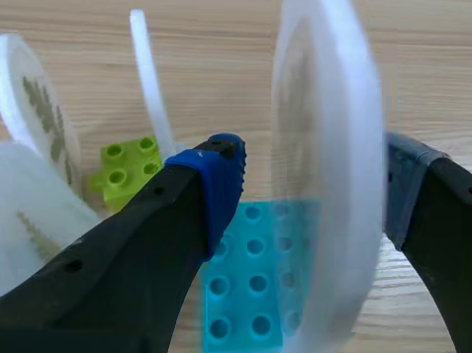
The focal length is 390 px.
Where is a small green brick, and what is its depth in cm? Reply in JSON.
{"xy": [131, 161], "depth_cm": 18.0}
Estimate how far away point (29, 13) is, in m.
0.282
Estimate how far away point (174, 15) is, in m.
0.295
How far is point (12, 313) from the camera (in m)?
0.061
